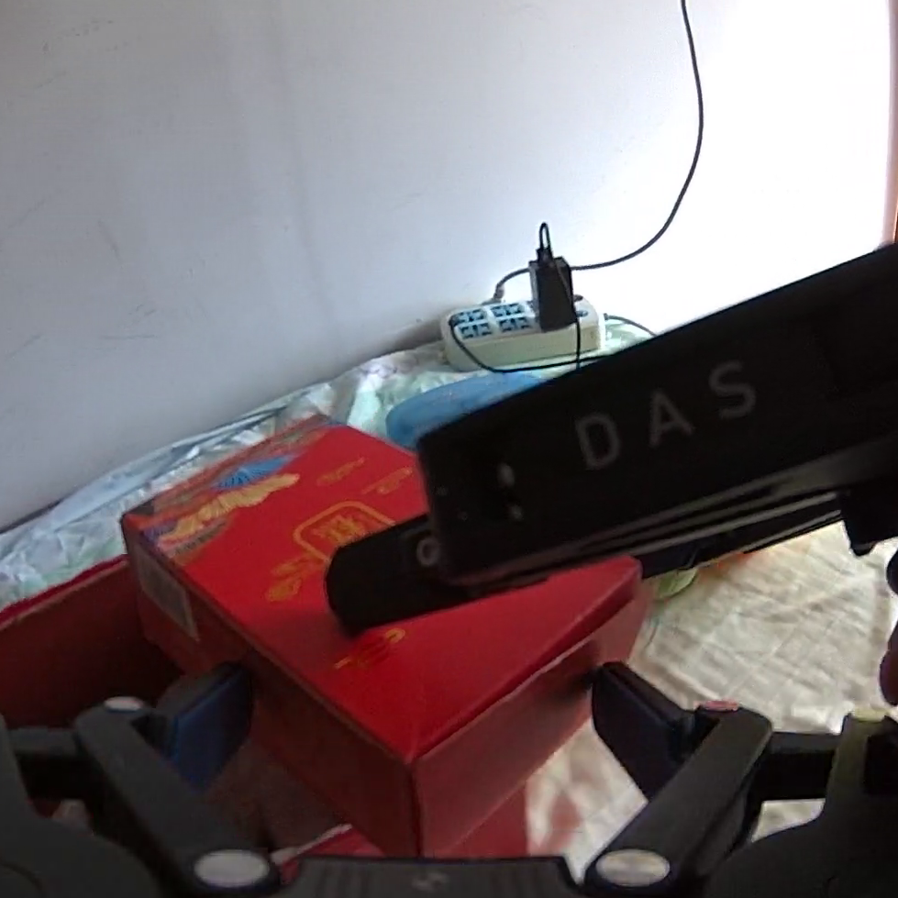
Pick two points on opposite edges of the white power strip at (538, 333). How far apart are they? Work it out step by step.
Physical size: about 17.1 cm
Edge pixels: (441, 341), (603, 329)
Size in the image = sqrt((603 - 441)^2 + (341 - 329)^2) = 162 px
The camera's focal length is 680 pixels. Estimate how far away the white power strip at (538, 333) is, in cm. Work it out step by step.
Distance = focal length * physical size / size in the image = 680 * 17.1 / 162 = 71.8 cm
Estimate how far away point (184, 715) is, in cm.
10.9
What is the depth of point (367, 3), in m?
0.525
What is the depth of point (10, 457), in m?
0.583
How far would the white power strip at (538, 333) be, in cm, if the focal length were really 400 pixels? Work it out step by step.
Distance = focal length * physical size / size in the image = 400 * 17.1 / 162 = 42.2 cm
